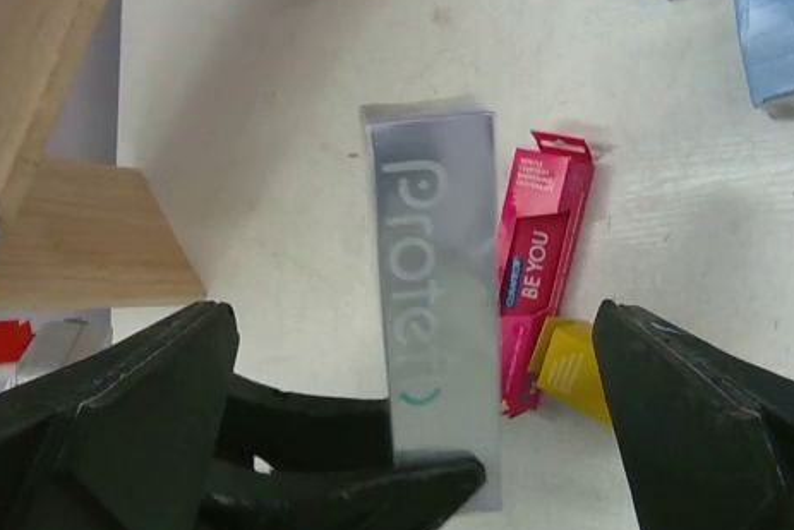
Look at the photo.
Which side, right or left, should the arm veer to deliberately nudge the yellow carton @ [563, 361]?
right
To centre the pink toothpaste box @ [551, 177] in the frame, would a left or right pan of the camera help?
right
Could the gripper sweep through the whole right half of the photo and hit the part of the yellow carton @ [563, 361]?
yes
